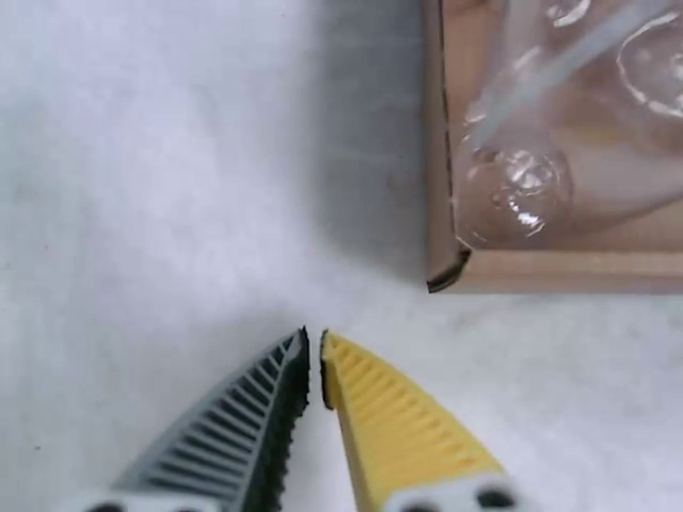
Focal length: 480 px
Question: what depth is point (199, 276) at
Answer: 14.9 cm, roughly.

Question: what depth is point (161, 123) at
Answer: 15.5 cm, roughly.

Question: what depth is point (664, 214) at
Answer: 14.9 cm, roughly.

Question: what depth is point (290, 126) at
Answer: 15.2 cm, roughly.

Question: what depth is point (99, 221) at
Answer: 15.2 cm, roughly.

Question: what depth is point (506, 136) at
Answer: 15.3 cm, roughly.

